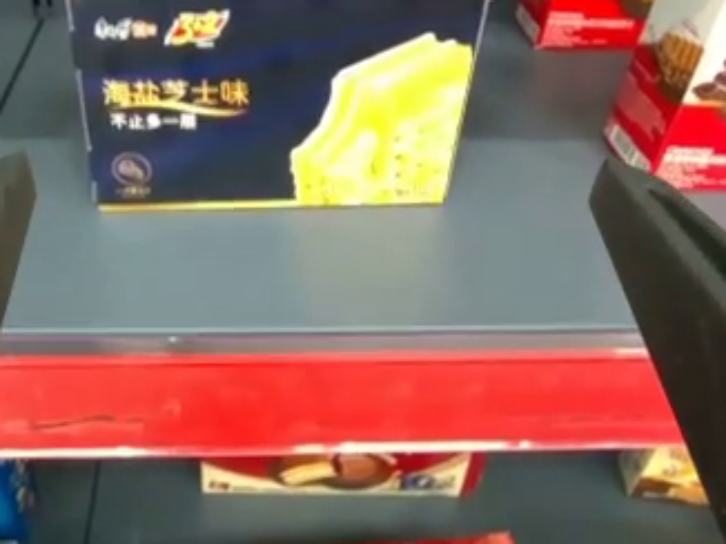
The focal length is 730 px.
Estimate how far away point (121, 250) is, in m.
0.300
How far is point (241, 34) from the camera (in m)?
0.272
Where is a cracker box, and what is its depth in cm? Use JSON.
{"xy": [275, 83], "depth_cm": 28.6}
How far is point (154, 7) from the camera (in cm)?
26.2
